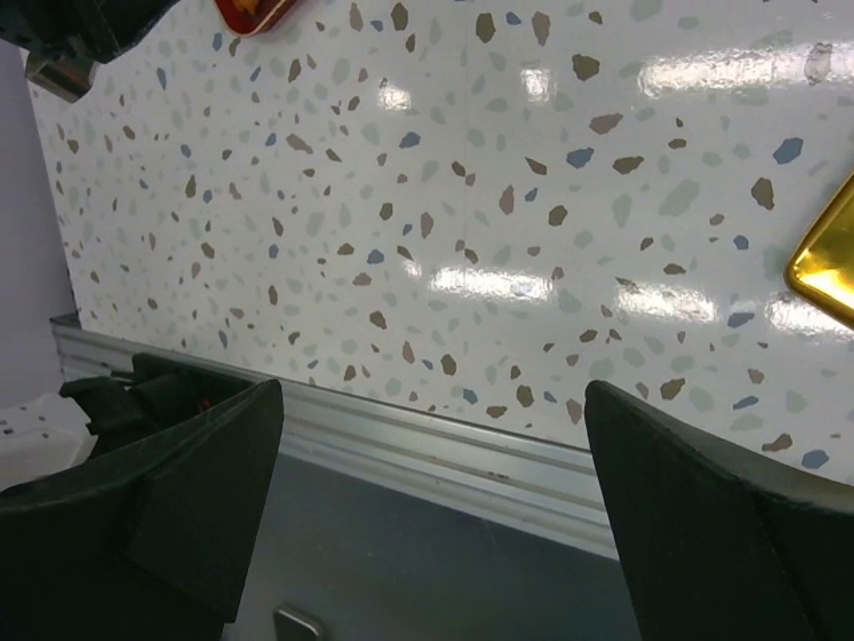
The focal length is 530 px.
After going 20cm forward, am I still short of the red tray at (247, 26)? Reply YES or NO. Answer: YES
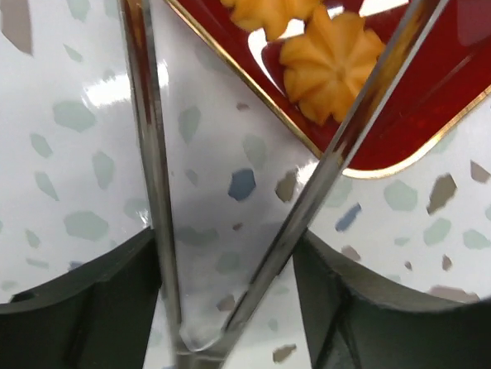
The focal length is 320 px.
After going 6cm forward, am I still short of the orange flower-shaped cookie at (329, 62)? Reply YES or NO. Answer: NO
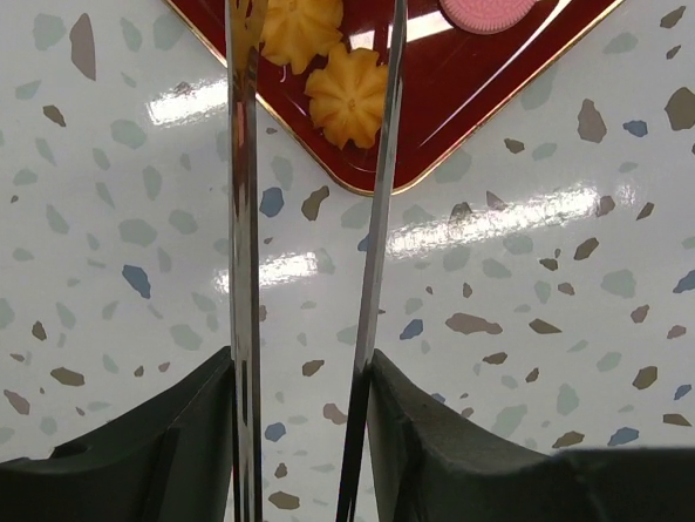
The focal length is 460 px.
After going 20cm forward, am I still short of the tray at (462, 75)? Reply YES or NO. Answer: NO
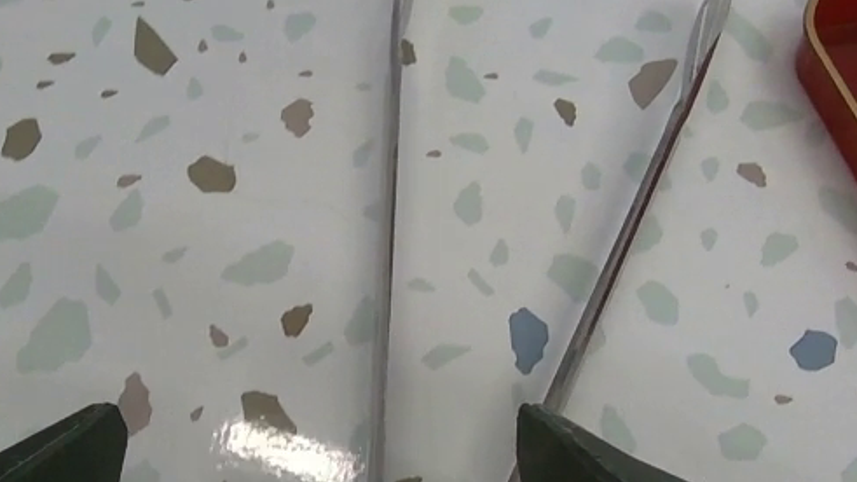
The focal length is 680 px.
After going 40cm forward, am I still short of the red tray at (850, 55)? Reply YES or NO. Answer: NO
